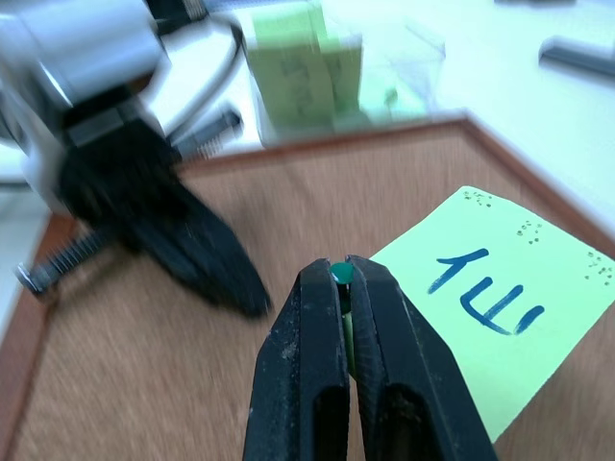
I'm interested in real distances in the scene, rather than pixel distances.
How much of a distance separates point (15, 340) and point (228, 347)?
94 millimetres

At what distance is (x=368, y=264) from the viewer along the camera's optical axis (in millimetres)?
89

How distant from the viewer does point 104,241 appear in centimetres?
17.7

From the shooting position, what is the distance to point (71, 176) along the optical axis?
0.16m

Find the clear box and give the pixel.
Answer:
(384, 58)

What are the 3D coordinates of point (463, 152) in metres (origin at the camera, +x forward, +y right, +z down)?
(0.260, 0.110, -0.056)

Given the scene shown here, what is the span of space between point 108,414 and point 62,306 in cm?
6.3

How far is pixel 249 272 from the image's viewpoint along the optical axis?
164mm

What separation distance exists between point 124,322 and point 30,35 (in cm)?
11.5

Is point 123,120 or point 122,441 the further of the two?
point 123,120

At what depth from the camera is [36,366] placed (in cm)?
15.4

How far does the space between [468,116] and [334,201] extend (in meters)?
0.15

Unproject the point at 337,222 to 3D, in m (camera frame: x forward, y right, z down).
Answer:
(0.214, 0.019, -0.006)

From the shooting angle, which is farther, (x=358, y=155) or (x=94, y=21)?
(x=358, y=155)

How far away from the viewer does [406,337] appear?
2.60 inches

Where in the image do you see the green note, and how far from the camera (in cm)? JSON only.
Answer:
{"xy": [490, 299], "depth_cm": 12.2}

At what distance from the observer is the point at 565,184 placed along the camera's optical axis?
23.6 centimetres

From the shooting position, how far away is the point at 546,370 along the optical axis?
0.346 feet

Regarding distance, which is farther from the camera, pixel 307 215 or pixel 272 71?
pixel 272 71
